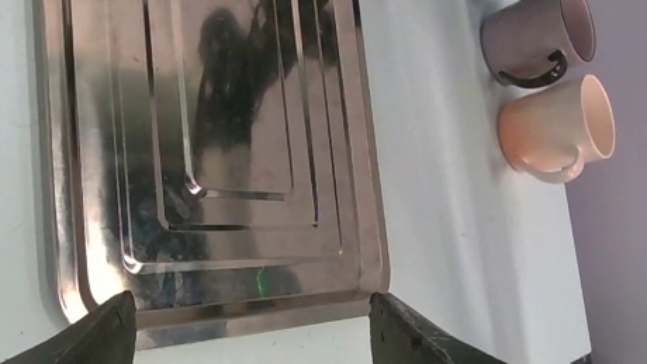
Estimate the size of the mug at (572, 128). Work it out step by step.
Physical size ≈ 11.9 cm
Opposite edges: (504, 154), (612, 114)
Apparent size = √((612 − 504)² + (154 − 114)²) = 115 px
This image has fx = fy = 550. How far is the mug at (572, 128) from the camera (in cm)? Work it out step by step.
Depth = focal length × physical size / apparent size = 550 × 11.9 / 115 = 56.9 cm
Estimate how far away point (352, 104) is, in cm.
43.2
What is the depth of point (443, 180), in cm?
51.0
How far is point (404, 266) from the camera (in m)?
0.454
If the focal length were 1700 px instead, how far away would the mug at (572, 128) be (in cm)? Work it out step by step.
Depth = focal length × physical size / apparent size = 1700 × 11.9 / 115 = 175.9 cm
